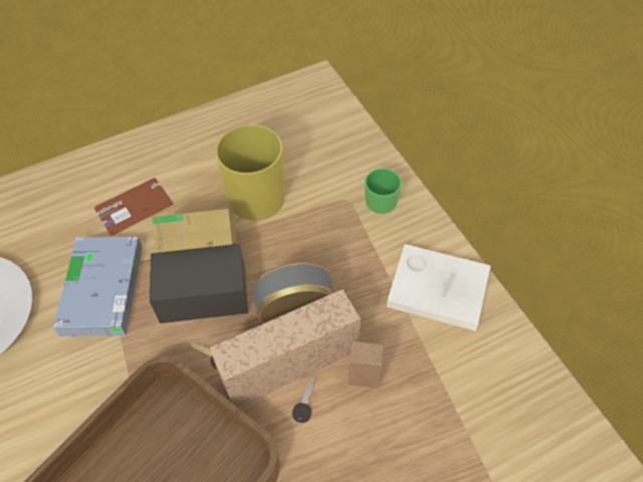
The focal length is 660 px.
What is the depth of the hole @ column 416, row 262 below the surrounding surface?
Approximately 9 millimeters.
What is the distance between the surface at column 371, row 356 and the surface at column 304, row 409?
Approximately 92 millimeters.
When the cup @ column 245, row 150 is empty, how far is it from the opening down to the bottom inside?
Approximately 84 millimeters.
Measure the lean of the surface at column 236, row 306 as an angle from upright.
Approximately 0°.
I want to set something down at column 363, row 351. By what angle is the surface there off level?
Approximately 0°.
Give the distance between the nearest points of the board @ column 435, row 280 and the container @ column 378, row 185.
Approximately 58 millimeters.
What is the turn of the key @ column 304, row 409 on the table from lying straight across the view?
Approximately 73°.
